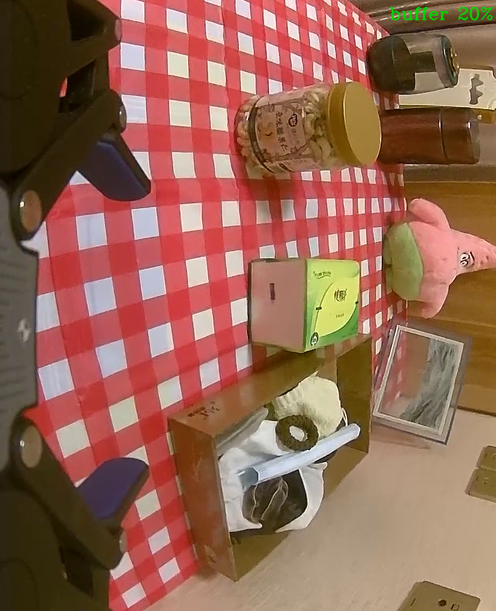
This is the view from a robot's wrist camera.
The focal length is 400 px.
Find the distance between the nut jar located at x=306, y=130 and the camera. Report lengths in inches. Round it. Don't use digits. fifteen inches
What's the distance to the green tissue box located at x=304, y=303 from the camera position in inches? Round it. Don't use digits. seventeen inches
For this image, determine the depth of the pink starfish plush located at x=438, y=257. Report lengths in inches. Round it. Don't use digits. twenty-seven inches
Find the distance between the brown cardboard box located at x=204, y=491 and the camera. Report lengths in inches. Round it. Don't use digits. fifteen inches
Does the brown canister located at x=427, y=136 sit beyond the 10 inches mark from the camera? yes
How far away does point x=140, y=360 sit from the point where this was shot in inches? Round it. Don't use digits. fourteen inches
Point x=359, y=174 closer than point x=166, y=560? no
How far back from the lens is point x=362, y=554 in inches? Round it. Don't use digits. eighteen inches
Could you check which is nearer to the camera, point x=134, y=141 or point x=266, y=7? point x=134, y=141
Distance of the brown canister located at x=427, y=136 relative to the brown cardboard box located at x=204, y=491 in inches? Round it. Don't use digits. twenty-seven inches
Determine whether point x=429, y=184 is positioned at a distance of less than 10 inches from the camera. no
